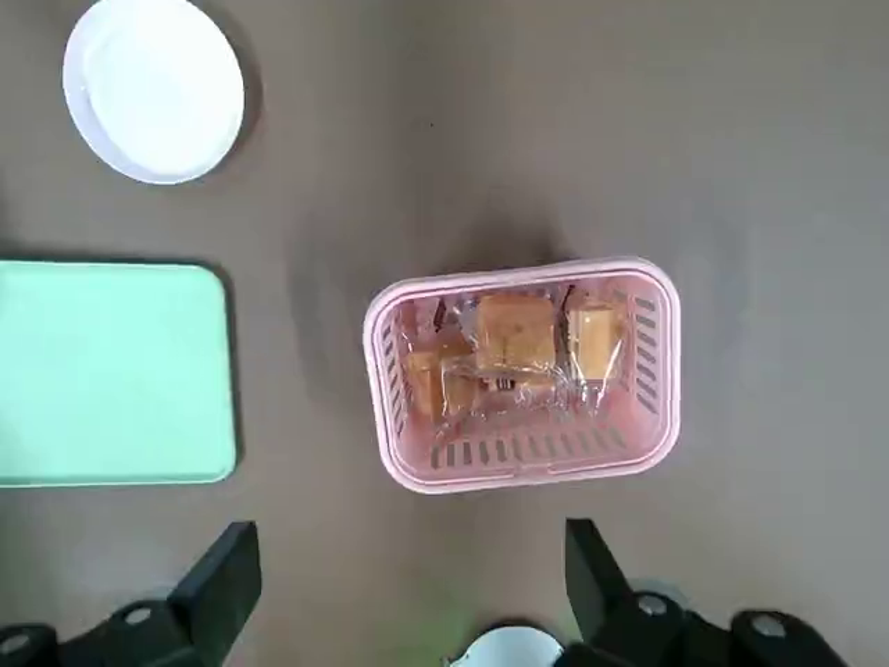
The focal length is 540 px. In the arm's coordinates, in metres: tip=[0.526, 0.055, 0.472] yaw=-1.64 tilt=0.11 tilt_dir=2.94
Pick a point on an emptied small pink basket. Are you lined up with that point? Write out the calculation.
Emptied small pink basket: pixel (566, 445)
Where the gripper would land: (446, 291)
Error right in the picture ≈ 0.120 m
Error up in the picture ≈ -0.139 m
Picture right, in the arm's axes = (cos(yaw), sin(yaw)) = (cos(-1.64), sin(-1.64)) = (-0.069, -0.998)
Picture up, in the arm's axes = (-sin(yaw), cos(yaw)) = (0.998, -0.069)
Move = error right × picture right + error up × picture up = 0.120 × (-0.069, -0.998) + (-0.139) × (0.998, -0.069) = (-0.147, -0.110) m
Goal = tip + move = (0.526, 0.055) + (-0.147, -0.110) = (0.379, -0.055) m
Distance to move = √((-0.147)² + (-0.110)²) = 0.184 m
Lined up (within 0.02 m)? 0.184 ≥ 0.02, so no
